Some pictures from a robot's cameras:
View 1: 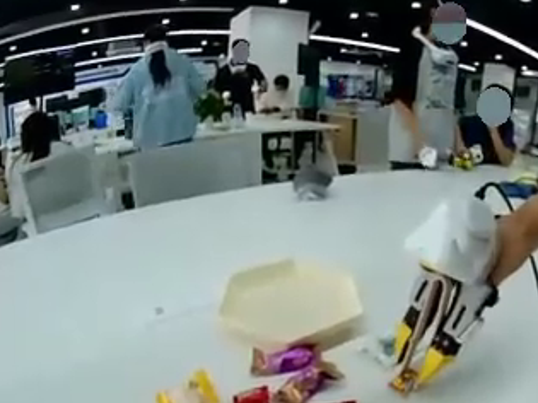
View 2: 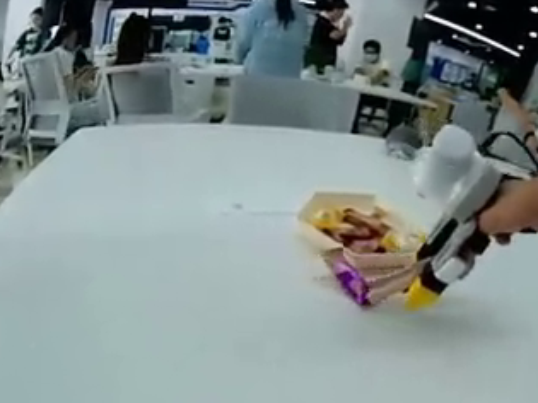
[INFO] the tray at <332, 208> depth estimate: 0.585 m.
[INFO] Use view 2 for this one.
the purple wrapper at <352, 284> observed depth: 0.410 m.
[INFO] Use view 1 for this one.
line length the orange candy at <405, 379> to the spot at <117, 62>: 6.959 m.
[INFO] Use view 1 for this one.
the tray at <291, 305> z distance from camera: 0.523 m.
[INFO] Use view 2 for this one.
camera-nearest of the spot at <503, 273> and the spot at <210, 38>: The spot at <503, 273>.
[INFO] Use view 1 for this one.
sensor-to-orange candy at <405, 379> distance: 0.341 m.
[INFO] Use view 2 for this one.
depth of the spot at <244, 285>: 0.418 m.
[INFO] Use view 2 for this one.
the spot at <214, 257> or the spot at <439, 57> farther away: The spot at <439, 57>.
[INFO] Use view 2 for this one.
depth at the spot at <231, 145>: 0.917 m.
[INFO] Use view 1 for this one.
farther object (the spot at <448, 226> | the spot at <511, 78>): The spot at <511, 78>.
